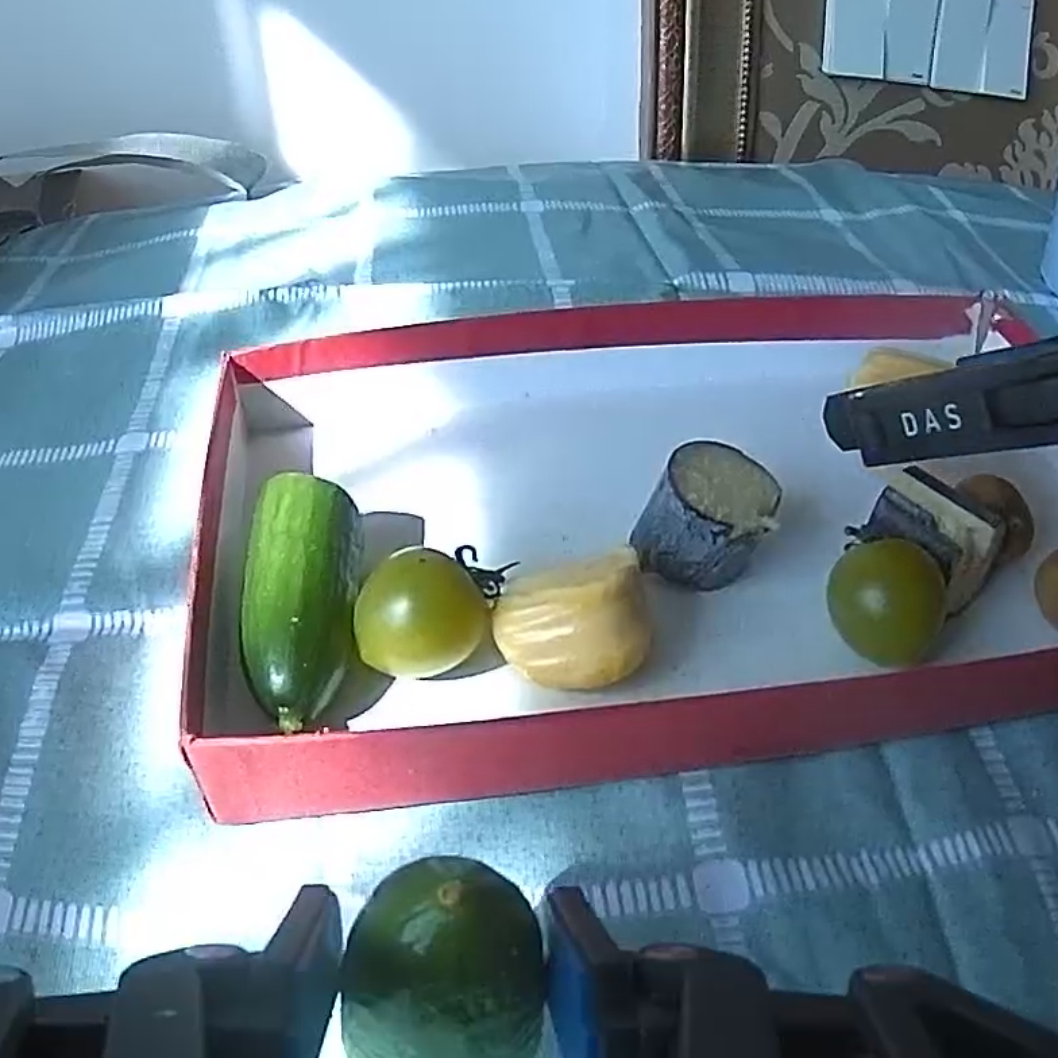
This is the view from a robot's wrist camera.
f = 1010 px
(1) Dragging both straight at the camera, does the green fruit at column 443, row 965 reach it after the yellow-green tomato at column 420, row 606?
[A] yes
[B] no
Solution: [B] no
(2) If the image were displayed upside down on a monitor, which of the green fruit at column 443, row 965 or the yellow-green tomato at column 420, row 606 would a viewer see further up the screen?
[A] the yellow-green tomato
[B] the green fruit
Solution: [B] the green fruit
(3) If a radar at the camera scanned the scene, which of the yellow-green tomato at column 420, row 606 or the green fruit at column 443, row 965 would give the longer echo delay?
[A] the yellow-green tomato
[B] the green fruit
Solution: [A] the yellow-green tomato
(4) If you crop this photo from the bottom edge upward, is the green fruit at column 443, row 965 the last of the two to be cut away, compared with the yellow-green tomato at column 420, row 606?
[A] no
[B] yes
Solution: [A] no
